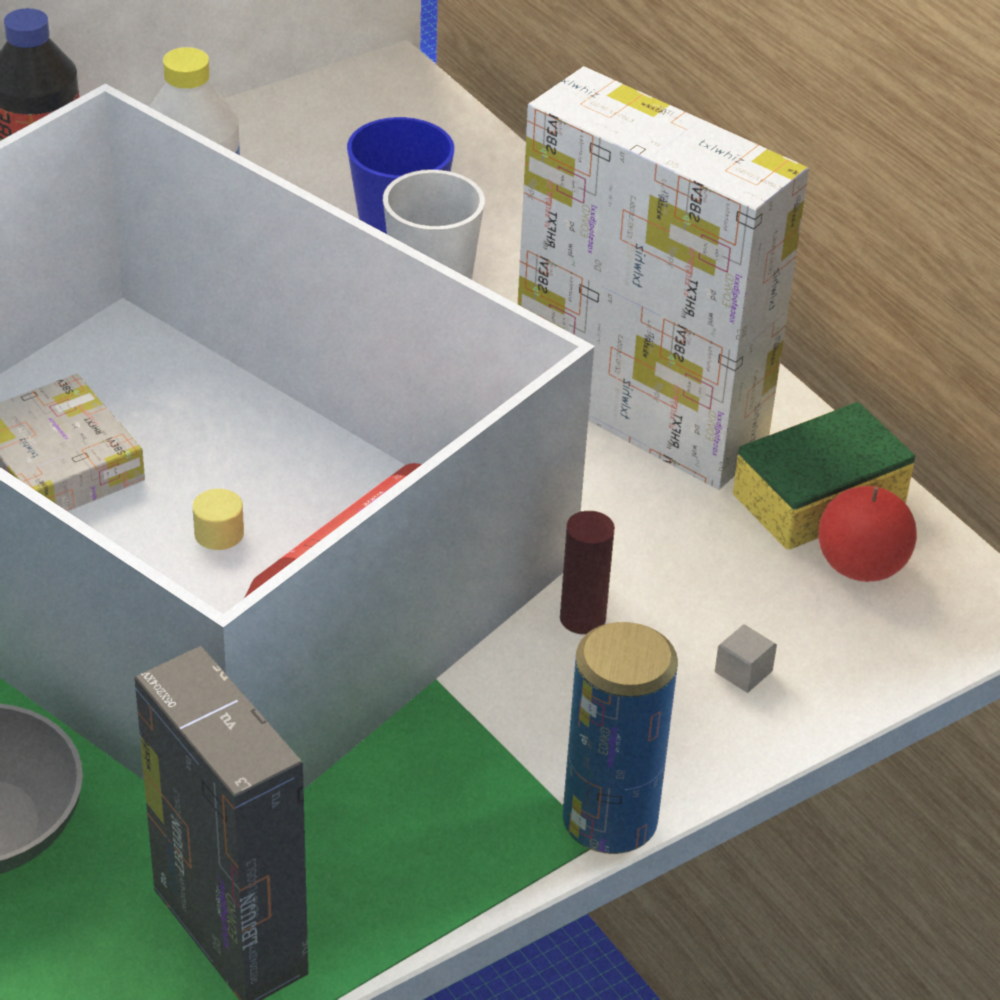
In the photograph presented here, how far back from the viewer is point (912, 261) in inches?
61.09

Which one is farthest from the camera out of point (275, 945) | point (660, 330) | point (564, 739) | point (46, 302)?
point (46, 302)

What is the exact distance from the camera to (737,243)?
1.424 metres

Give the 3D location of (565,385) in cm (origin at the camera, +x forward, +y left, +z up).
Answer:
(137.3, -3.7, 6.5)

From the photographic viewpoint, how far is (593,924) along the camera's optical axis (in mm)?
2340

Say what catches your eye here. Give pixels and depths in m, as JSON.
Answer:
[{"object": "box", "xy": [67, 444], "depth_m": 1.510}, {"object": "sponge", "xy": [818, 470], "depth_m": 1.505}]

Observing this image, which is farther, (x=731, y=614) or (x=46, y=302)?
(x=46, y=302)

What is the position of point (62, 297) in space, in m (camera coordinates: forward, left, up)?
(1.615, 0.292, 0.135)

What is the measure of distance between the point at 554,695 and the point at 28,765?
0.303 m

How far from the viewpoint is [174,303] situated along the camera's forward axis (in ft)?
5.339

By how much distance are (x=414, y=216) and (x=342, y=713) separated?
431 millimetres

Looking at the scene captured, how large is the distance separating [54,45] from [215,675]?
0.668m

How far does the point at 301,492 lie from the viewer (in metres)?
1.526

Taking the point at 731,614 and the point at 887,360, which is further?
the point at 887,360

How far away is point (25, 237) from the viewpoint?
155.8 cm

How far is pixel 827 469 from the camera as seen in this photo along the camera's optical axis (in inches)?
59.30

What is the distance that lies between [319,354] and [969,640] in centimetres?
44.5

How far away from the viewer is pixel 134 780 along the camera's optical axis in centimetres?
135.0
